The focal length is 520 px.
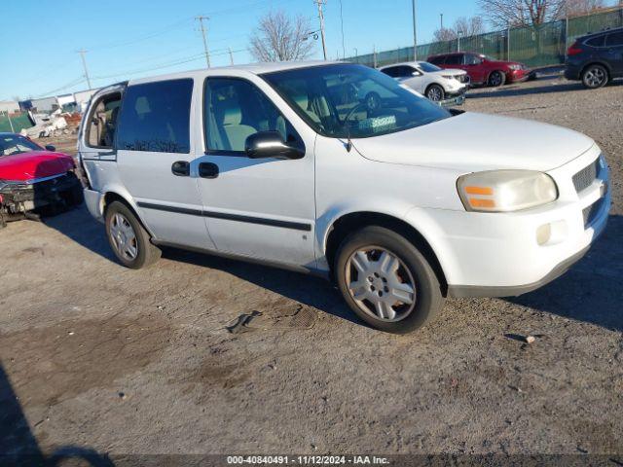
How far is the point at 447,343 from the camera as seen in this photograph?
3.37 meters

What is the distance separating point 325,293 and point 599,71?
15233 millimetres

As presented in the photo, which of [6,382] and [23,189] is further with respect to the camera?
[23,189]

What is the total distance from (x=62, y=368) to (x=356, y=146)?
2627 mm

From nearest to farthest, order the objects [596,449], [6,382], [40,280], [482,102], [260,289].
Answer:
[596,449], [6,382], [260,289], [40,280], [482,102]

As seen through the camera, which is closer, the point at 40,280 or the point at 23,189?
the point at 40,280

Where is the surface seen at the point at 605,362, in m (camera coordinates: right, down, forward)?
(1.69, 0.74, 2.96)

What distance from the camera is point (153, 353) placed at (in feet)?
12.4

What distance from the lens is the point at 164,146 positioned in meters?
4.52

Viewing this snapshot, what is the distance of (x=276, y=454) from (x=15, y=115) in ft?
192

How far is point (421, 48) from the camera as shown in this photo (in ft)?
120

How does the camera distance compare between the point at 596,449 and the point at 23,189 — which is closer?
the point at 596,449

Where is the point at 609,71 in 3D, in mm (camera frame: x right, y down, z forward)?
(8929, -4851, 15430)

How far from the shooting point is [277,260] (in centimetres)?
404

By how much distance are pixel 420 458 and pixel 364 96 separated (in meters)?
2.70

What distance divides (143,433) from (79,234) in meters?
5.24

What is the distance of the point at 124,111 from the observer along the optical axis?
5000 millimetres

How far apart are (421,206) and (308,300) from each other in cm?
153

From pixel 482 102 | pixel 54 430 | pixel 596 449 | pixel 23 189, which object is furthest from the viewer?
pixel 482 102

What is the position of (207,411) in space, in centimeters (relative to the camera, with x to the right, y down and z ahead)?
(-61, 104, 303)

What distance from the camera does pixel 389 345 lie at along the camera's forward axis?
11.3 ft

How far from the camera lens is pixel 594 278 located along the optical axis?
391cm

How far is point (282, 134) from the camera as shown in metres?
3.71
